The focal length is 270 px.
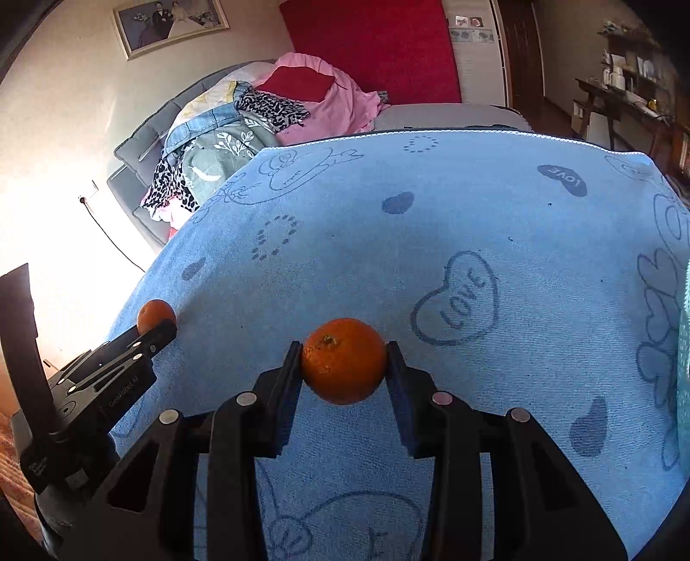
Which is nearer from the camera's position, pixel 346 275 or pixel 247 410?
pixel 247 410

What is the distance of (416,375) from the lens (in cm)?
8.8

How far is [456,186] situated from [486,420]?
242 mm

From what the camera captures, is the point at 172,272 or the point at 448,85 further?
the point at 448,85

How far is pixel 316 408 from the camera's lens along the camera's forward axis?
0.473ft

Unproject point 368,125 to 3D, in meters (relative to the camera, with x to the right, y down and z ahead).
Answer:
(0.168, -0.991, 1.460)

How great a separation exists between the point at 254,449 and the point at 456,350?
0.125 m

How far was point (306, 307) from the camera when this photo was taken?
7.62 inches

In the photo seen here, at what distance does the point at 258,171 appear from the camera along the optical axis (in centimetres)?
40.5

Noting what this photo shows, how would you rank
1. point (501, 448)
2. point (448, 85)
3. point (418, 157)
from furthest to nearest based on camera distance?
1. point (448, 85)
2. point (418, 157)
3. point (501, 448)

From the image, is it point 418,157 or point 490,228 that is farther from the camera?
point 418,157

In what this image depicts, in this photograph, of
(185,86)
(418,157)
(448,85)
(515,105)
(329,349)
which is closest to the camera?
(329,349)

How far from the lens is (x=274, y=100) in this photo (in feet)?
3.531

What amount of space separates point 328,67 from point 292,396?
2.130 meters

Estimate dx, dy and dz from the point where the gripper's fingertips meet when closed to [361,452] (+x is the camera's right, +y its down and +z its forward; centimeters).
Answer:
(0.9, 5.4, -0.8)

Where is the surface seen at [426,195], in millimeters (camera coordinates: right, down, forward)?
(85, -87, 246)

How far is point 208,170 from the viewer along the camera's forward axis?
2.610 ft

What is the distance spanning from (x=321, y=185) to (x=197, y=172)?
2.511 feet

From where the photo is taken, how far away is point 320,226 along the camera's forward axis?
0.254m

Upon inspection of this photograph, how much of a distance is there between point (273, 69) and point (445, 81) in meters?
1.712

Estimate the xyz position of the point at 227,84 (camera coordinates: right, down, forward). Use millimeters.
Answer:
(-643, -1110, 1075)

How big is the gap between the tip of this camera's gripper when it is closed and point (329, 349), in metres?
0.029

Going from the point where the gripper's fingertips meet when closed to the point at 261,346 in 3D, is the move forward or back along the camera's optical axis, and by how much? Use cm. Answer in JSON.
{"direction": "forward", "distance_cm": 5.1}

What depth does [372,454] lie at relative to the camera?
119 millimetres

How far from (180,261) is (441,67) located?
2.924m

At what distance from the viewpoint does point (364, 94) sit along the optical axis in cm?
163.7

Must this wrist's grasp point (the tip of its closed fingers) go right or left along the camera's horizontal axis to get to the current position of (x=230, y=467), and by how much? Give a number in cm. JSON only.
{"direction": "left", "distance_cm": 2.7}
